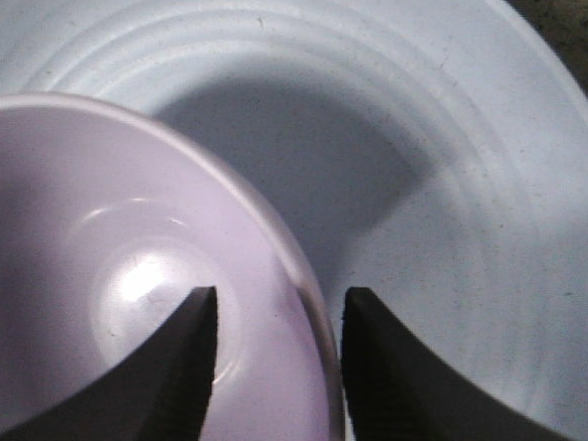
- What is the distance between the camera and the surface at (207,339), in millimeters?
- around 106 millimeters
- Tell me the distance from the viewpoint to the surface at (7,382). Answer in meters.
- around 0.144 meters
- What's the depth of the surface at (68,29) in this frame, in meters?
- around 0.141 meters
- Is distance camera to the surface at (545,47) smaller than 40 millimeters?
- no
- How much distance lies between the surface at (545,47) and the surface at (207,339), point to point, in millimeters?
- around 93 millimeters
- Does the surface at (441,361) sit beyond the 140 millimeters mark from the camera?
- no
